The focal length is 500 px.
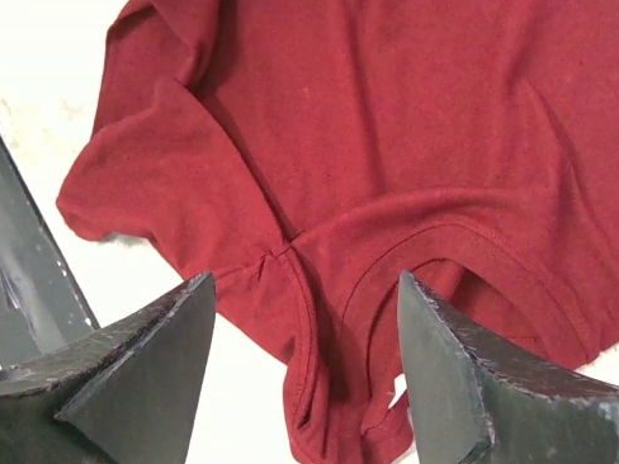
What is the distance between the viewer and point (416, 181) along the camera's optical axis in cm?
30.3

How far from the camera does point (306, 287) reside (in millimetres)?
312

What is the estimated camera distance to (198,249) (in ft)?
1.16

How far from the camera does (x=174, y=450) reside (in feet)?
0.36

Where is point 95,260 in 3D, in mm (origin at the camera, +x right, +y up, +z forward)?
(-182, -24, 429)

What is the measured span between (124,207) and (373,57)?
0.690 feet

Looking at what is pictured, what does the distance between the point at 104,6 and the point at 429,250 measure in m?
0.37

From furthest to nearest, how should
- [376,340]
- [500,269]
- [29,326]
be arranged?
[29,326] → [376,340] → [500,269]

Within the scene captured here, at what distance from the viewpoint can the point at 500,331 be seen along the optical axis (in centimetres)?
27.7

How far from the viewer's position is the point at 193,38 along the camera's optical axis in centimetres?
35.7

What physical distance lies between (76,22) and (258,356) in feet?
1.15

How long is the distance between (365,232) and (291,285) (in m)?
0.06

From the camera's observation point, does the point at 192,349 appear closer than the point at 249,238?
Yes

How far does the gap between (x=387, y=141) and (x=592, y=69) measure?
12.0 cm

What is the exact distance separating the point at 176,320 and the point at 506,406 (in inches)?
2.96

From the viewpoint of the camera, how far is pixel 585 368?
0.842 ft

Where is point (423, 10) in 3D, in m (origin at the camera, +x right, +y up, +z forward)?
(0.071, 0.139, 0.307)

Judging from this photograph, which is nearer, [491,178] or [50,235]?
[491,178]

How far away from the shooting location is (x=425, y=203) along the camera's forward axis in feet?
0.93

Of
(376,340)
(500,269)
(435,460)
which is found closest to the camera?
(435,460)

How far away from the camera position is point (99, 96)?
0.44 metres

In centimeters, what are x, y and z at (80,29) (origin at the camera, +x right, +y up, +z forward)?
(-21.0, 18.6, 45.8)

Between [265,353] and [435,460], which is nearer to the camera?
[435,460]
